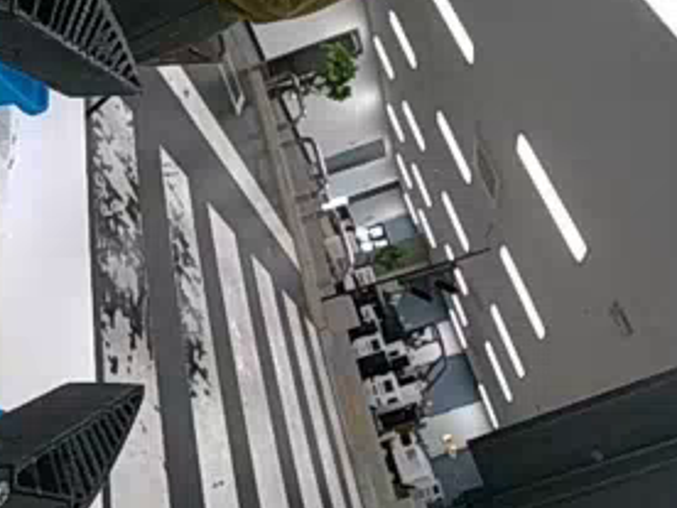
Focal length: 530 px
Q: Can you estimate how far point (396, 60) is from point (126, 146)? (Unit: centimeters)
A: 561.8 centimeters.
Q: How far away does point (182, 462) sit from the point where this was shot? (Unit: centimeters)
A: 235.7 centimeters.
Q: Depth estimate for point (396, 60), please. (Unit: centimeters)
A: 761.3 centimeters.
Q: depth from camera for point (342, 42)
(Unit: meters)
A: 8.253 meters.
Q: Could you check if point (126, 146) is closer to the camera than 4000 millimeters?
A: Yes.
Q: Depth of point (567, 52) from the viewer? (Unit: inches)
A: 141.3 inches.
